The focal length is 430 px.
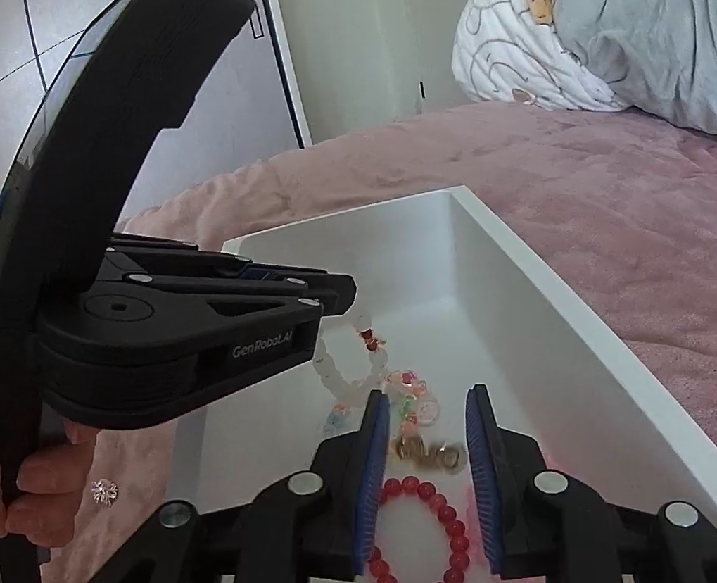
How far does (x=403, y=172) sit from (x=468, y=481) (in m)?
0.41

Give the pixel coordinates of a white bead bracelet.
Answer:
[345, 381]

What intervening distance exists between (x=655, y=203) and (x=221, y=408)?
1.520 feet

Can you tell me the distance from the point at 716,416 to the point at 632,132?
54.8 cm

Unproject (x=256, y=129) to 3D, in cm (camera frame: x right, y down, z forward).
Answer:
(-42.5, -63.7, 162.0)

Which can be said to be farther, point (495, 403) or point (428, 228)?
point (428, 228)

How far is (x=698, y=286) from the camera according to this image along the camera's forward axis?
0.907 ft

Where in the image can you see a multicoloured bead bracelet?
[407, 391]

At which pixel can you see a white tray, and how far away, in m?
(542, 314), 0.189 m

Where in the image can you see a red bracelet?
(423,541)

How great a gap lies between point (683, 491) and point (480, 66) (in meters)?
0.82

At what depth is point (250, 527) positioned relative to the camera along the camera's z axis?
6.7cm

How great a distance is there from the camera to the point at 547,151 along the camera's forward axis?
1.738 feet

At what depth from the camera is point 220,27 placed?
3.11 inches

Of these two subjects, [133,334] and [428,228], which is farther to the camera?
[428,228]

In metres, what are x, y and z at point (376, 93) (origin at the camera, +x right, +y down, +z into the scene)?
(0.073, -1.157, 2.351)

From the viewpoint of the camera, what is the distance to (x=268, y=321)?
11.3 cm

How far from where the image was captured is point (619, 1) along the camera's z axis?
47.5 centimetres

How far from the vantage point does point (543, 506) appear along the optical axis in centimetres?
6.5

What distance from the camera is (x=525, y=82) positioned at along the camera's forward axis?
681 millimetres

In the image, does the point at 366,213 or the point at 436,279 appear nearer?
the point at 366,213
